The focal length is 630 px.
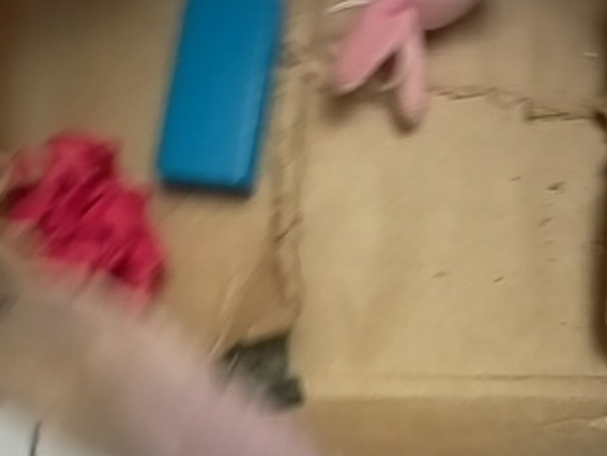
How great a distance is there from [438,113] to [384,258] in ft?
0.183

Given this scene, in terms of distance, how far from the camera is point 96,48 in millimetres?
227

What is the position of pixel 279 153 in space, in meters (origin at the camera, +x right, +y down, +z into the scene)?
(-0.008, -0.026, 0.226)

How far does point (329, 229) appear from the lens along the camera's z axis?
226mm

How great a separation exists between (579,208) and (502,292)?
0.042 metres

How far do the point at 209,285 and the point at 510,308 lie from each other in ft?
0.347

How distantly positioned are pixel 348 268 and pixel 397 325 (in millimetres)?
27

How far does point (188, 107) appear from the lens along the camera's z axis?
21.3 centimetres

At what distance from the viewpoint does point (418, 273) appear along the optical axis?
0.734ft

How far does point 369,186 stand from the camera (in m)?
0.229

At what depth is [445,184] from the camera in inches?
9.05

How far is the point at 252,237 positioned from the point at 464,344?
0.271ft

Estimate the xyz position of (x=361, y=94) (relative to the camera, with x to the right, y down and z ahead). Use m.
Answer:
(0.021, -0.048, 0.233)

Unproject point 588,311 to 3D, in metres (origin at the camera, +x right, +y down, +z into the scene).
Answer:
(0.100, 0.029, 0.221)

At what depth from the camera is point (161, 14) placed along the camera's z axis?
23.1cm

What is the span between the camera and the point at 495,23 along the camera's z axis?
9.37 inches

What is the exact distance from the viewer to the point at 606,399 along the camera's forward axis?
0.209 meters

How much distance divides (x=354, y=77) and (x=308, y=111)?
27 millimetres
